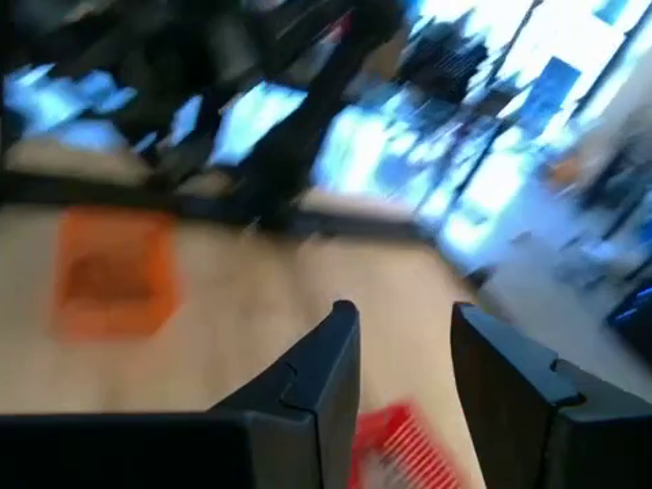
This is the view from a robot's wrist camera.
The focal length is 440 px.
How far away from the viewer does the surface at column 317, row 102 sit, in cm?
64.6cm from the camera.
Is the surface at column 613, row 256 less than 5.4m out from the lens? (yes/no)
yes
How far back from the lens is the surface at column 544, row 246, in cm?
Looks like 362.4cm.
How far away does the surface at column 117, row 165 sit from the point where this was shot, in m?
I'd say 0.722m.
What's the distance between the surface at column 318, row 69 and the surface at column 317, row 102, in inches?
Around 1.8in.
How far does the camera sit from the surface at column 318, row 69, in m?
Looks like 0.640m.
